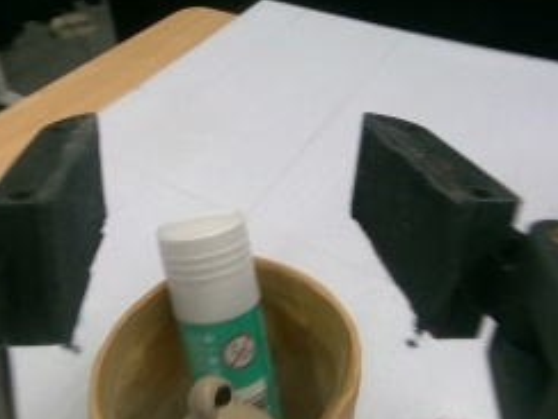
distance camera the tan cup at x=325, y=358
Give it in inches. The tan cup at x=325, y=358 sits about 6.3 in away.
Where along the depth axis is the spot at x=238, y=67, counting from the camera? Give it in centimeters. It's roughly 41.2 cm from the lens.
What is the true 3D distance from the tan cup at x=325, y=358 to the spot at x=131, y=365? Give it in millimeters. Somewhere around 60 mm.
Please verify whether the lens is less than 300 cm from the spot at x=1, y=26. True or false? true
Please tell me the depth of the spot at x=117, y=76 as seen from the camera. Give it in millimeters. Around 427 mm.
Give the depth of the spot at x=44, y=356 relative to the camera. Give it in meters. Depth: 0.213 m.
